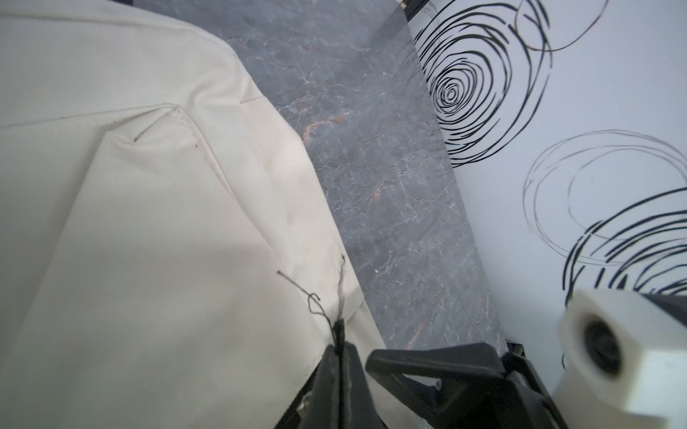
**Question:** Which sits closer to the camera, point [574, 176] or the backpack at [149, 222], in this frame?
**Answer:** The nearer one is the backpack at [149, 222].

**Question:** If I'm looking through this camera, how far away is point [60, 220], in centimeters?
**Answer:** Estimated at 10.9 cm.

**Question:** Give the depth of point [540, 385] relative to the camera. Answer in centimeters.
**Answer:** Its depth is about 14.4 cm.

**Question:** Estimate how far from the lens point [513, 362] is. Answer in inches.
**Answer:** 6.1 in.

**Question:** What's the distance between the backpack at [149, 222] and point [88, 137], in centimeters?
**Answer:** I'd say 4.8 cm.

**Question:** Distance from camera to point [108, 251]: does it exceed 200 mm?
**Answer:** No.

